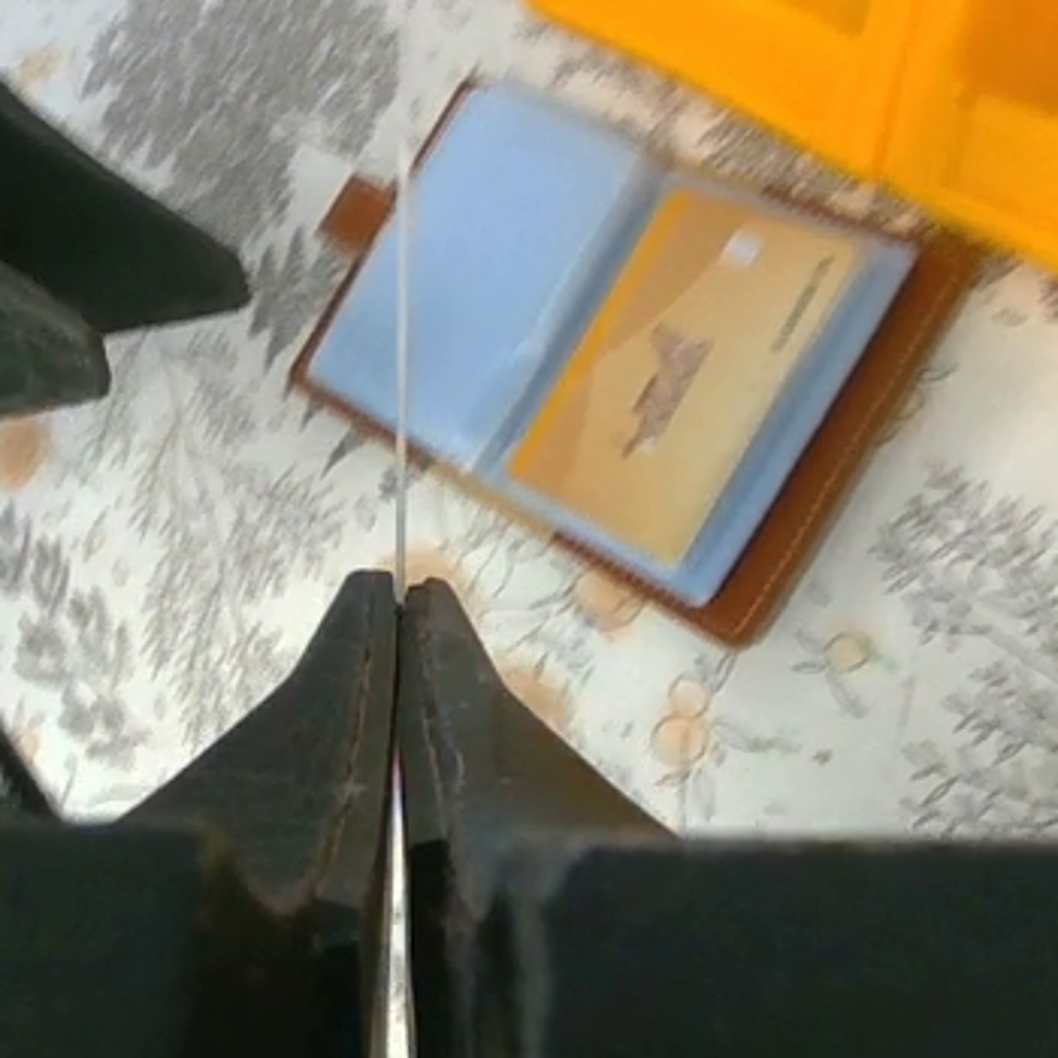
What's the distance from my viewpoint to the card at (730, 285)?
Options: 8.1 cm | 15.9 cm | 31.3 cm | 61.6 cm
31.3 cm

